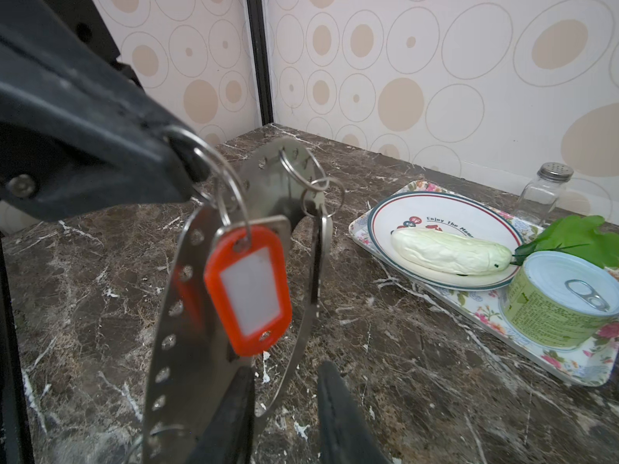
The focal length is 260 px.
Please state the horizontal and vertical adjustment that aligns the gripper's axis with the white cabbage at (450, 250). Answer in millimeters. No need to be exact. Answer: Shift 198 millimetres right and 74 millimetres down.
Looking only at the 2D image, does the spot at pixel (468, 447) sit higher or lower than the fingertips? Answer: In the 2D image, the spot at pixel (468, 447) appears lower than the fingertips.
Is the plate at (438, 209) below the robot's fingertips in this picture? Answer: Nope.
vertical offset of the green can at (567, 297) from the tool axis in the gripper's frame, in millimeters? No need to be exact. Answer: Move 73 millimetres down.
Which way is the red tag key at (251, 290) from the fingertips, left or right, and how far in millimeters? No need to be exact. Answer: Just about 9 millimetres left.
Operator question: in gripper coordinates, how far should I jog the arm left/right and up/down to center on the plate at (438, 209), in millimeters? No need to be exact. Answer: It's 248 millimetres right and 75 millimetres down.
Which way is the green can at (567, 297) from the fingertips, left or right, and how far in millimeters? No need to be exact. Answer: Just about 262 millimetres right.
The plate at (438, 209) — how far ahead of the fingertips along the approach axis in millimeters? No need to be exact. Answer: About 338 millimetres.
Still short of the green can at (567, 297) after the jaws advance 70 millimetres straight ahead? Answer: Yep.
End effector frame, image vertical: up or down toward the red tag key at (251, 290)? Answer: That's a move up.
